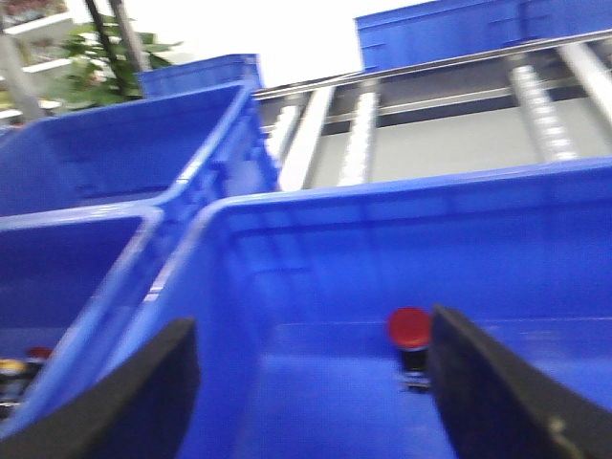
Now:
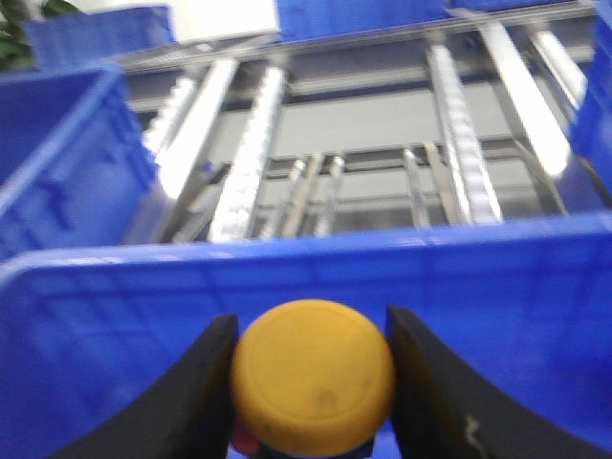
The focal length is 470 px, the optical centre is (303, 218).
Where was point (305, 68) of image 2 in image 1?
[394, 91]
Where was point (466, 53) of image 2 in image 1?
[547, 72]
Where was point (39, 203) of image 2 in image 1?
[210, 178]
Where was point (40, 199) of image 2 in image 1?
[211, 175]
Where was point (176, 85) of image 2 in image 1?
[281, 111]
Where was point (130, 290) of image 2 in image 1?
[300, 225]
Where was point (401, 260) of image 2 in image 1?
[525, 189]
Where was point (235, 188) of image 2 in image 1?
hidden
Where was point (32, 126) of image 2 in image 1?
[179, 137]
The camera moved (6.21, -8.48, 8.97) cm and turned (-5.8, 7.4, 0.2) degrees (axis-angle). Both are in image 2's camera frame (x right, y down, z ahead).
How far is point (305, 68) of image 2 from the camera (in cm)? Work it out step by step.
Same point in image 1: (394, 91)
Lens distortion: small
With the camera's turn undone = (394, 91) rotated by (5.8, -7.4, -0.2) degrees = (334, 41)
Disparity in x = 334 - 305 = 29 px
Pixels from centre = 334 - 303 = 31 px
Depth = (focal length * move right - pixels from centre * move ahead) / disparity = (470 * 6.21 - 31 * 8.97) / 29 = (2918.7 - 278.07) / 29 = 2640.63 / 29 = 91.1 cm
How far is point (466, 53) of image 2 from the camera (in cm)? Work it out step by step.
Same point in image 1: (547, 72)
Lens distortion: small
With the camera's turn undone = (547, 72) rotated by (5.8, -7.4, -0.2) degrees = (481, 27)
Disparity in y = 27 - 53 = -26 px
Pixels from centre = 27 - 218 = -191 px
Depth = (focal length * move down - pixels from centre * move ahead) / disparity = (470 * (-8.48) - (-191) * 8.97) / (-26) = (-3985.6 - (-1713.27)) / (-26) = -2272.33 / (-26) = 87.4 cm
